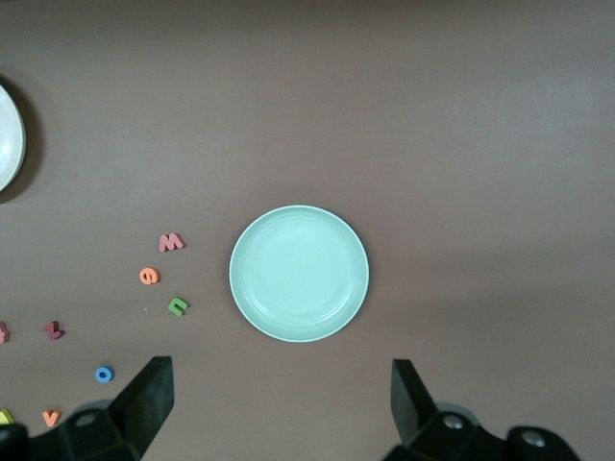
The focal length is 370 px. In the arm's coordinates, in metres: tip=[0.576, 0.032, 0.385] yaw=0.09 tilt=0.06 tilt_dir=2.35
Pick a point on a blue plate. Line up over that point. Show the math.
Blue plate: at (300, 269)
Going straight down, the gripper lands at: (309, 253)
Gap right in the image ~ -0.014 m
Gap up in the image ~ -0.023 m
Image right, in the arm's axes = (cos(yaw), sin(yaw)) = (cos(0.09), sin(0.09)) = (0.996, 0.090)
Image up, in the arm's axes = (-sin(yaw), cos(yaw)) = (-0.090, 0.996)
Move = gap right * image right + gap up * image up = -0.014 * (0.996, 0.090) + (-0.023) * (-0.090, 0.996) = (-0.012, -0.024) m
New position = tip + move = (0.576, 0.032) + (-0.012, -0.024) = (0.564, 0.008) m
Distance to move = sqrt((-0.012)**2 + (-0.024)**2) = 0.027 m
Lined up already (within 0.02 m)? 0.027 >= 0.02, so no
